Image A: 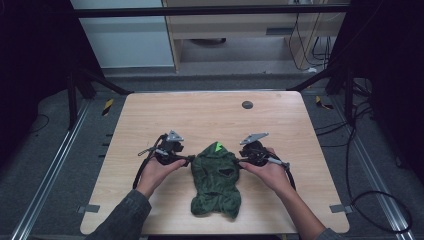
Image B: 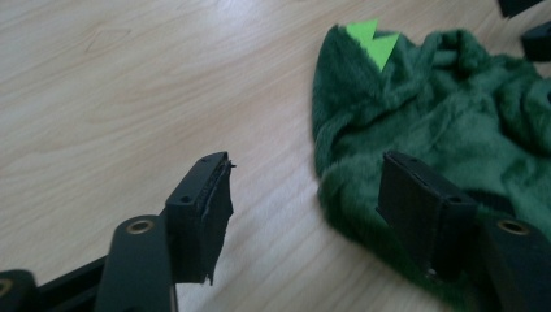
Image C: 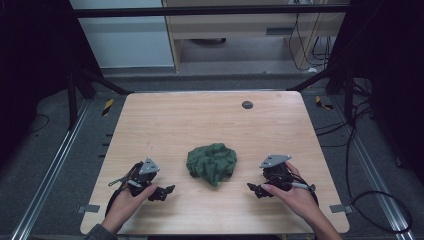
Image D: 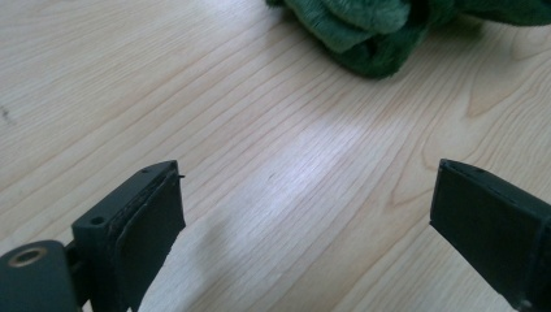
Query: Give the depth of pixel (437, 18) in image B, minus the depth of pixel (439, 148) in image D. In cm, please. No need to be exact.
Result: 7 centimetres
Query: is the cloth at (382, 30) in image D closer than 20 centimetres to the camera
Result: yes
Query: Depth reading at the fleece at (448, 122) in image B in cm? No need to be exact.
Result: 15 centimetres
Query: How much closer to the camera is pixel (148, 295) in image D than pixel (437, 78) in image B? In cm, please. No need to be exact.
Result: 6 centimetres
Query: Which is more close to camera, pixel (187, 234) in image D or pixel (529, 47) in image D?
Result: pixel (187, 234) in image D
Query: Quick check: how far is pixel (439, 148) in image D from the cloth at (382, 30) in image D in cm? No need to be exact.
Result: 7 centimetres
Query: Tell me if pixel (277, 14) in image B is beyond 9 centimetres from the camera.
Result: yes
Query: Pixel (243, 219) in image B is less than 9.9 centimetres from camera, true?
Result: no
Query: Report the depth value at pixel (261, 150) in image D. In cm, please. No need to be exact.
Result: 14 centimetres
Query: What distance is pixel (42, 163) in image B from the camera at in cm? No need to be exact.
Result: 15 centimetres
